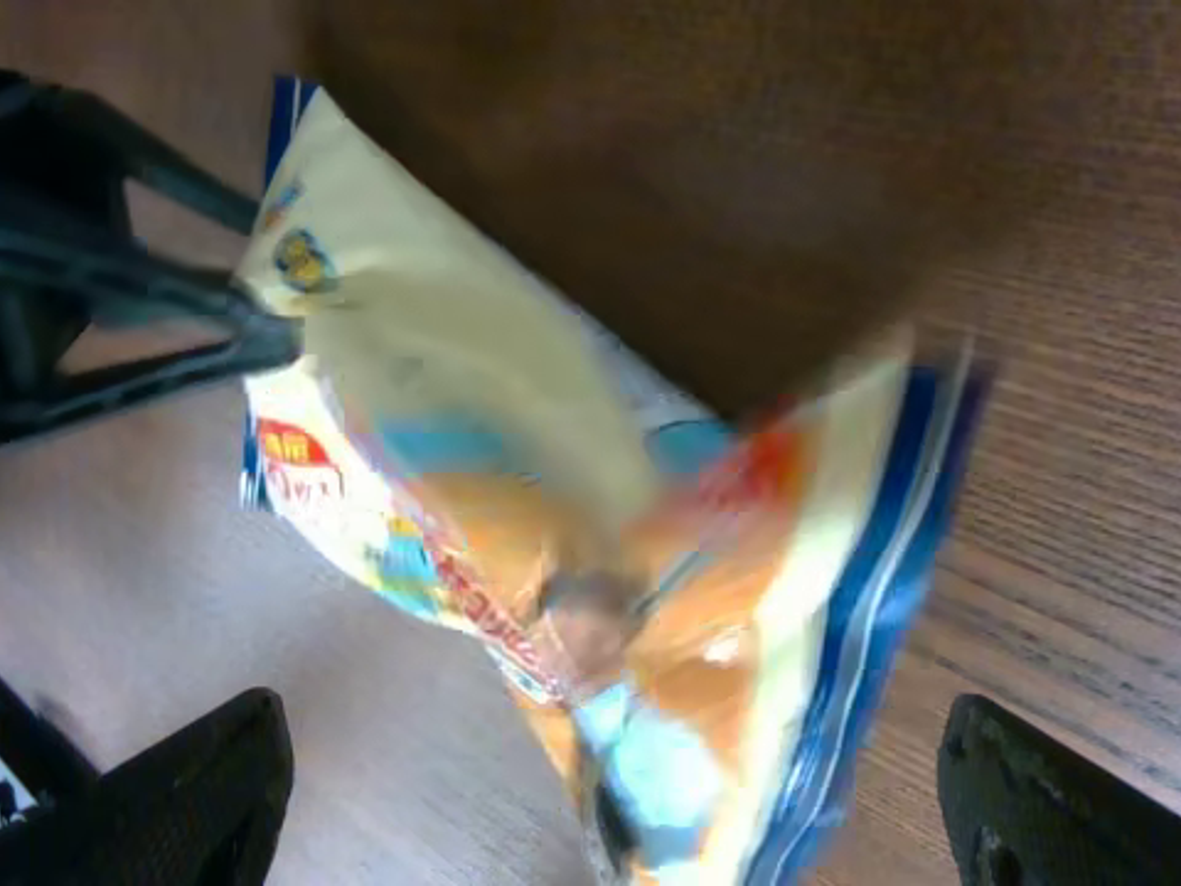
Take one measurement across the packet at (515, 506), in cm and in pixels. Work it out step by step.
Real span ≈ 17.2 cm
Opposite edges: (250, 401), (892, 657)
Span in pixels = sqrt((892 - 250)^2 + (657 - 401)^2) = 691 px
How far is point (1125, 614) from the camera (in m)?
0.147
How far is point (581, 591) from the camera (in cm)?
17.0
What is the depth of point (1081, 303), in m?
0.141
